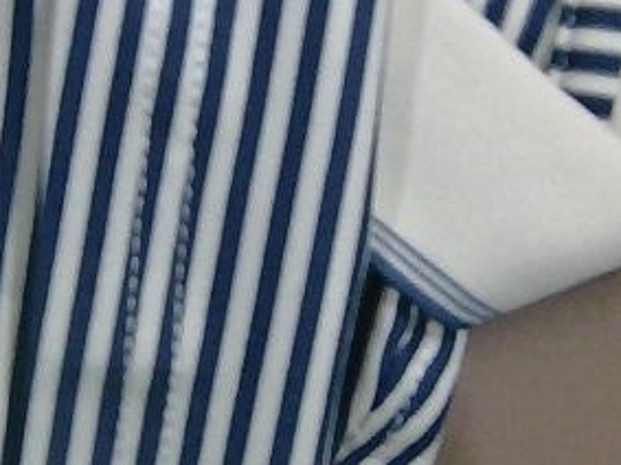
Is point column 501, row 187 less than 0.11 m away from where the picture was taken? no
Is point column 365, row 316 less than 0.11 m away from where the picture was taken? no
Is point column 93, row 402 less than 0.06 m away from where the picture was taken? no
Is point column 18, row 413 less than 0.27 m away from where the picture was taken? yes
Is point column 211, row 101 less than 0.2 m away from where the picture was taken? yes
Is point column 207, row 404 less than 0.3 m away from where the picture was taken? yes
